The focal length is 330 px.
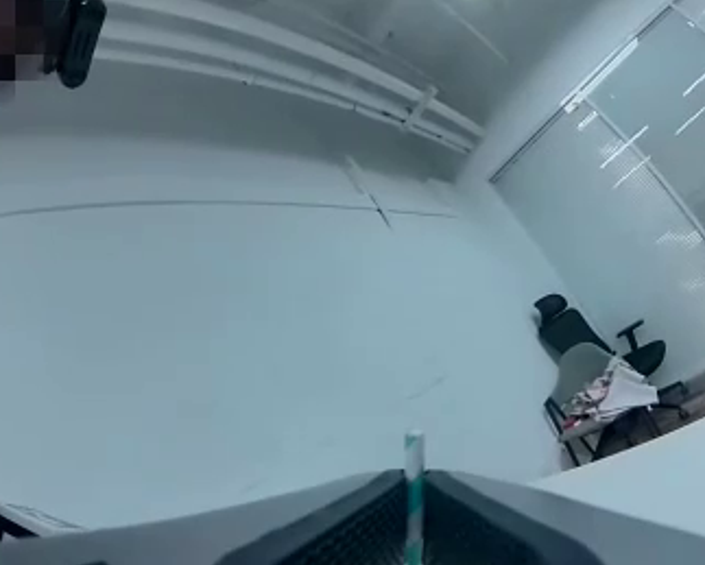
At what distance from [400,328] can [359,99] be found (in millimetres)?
1381

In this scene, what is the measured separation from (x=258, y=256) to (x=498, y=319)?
1444mm

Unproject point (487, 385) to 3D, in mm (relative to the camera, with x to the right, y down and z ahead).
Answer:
(660, 513, 1487)

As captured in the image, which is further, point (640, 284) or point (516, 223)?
point (516, 223)

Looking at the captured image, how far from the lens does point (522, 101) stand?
91.71 inches

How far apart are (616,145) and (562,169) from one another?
1.503ft

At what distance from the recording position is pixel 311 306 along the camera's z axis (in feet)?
4.25

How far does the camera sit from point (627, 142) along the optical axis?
1.76 metres

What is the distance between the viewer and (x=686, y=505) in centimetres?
21.0

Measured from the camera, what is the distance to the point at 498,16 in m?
2.25

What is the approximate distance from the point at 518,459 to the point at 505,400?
0.31 meters

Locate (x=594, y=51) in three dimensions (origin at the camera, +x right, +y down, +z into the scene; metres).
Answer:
(1.751, -1.847, 1.811)

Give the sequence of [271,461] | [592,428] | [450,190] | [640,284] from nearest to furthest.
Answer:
[271,461], [592,428], [640,284], [450,190]

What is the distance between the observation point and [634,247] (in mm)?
1817

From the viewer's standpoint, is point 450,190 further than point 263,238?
Yes

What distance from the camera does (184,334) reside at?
1000 mm

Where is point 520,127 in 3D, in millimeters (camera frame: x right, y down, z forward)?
(1347, -1328, 2376)

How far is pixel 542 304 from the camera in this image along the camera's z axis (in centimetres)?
211.0

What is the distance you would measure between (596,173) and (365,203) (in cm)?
175.1

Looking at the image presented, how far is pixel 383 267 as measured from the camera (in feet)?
5.44

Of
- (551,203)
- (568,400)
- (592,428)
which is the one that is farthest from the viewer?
(551,203)

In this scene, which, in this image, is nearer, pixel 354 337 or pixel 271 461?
pixel 271 461

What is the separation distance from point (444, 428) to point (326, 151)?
1760 mm
